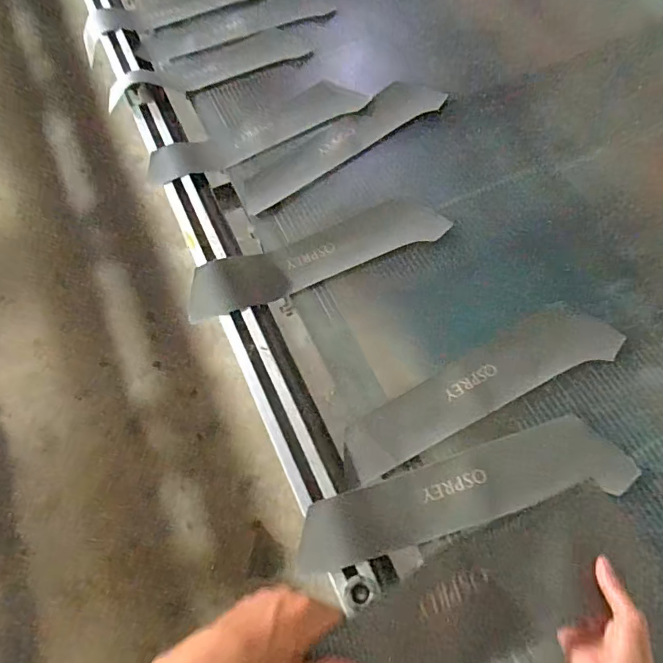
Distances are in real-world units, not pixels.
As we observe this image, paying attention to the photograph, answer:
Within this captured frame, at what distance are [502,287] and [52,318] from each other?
149.9 centimetres

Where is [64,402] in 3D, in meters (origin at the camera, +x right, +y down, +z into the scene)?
(-0.848, 0.226, 1.569)

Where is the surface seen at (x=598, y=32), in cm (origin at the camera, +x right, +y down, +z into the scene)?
(60.1, -67.2, 111.1)

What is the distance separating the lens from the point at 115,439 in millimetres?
1505

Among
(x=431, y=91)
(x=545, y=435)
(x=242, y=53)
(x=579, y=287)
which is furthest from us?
(x=242, y=53)

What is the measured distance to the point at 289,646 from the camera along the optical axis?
348mm

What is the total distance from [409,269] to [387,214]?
0.126 metres

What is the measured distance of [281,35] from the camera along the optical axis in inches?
44.87

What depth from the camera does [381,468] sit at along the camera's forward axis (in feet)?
2.224

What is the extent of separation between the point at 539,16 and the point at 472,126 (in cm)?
43.6

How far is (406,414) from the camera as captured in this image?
2.332ft

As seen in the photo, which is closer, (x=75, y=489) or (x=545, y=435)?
(x=545, y=435)

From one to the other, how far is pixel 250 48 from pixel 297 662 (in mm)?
1183

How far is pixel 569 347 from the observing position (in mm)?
730

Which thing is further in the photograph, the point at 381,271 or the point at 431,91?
the point at 431,91

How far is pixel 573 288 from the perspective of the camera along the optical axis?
760 mm

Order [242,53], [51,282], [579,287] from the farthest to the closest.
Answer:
1. [51,282]
2. [242,53]
3. [579,287]

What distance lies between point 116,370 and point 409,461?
1.249 metres

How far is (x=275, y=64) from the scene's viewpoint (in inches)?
43.88

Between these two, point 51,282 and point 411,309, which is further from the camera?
point 51,282

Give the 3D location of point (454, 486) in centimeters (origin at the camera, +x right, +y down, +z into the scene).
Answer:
(16.6, 20.9, 66.5)

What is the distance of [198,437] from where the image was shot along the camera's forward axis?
56.99 inches

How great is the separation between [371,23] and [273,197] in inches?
22.01
